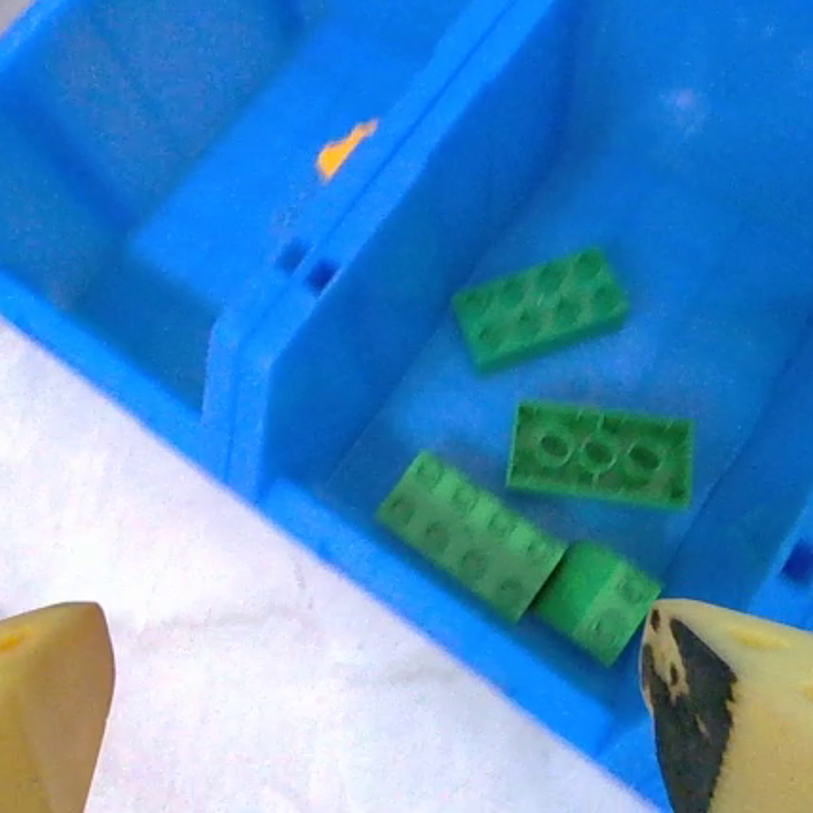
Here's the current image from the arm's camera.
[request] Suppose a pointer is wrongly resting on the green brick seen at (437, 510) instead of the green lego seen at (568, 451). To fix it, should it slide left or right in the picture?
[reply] right
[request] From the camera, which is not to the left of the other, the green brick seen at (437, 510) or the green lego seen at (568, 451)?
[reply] the green lego
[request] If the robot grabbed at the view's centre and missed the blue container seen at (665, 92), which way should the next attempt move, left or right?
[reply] right
